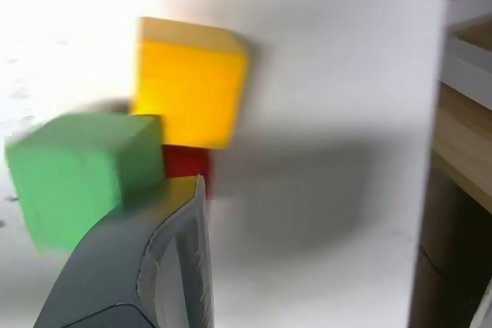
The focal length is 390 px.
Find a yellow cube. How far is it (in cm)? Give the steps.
Position in the image: (188, 81)
Edges: (136, 77), (243, 93)
Span in the image = sqrt((243 - 136)**2 + (93 - 77)**2) = 108 px
Physical span ~ 4.1 cm
Distance = focal length * physical span / span in the image = 390 * 4.1 / 108 = 14.8 cm
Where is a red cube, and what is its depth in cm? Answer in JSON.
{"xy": [186, 163], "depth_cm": 16.8}
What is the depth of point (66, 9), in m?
0.160
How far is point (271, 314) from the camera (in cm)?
30.5
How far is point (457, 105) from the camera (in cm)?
63.3
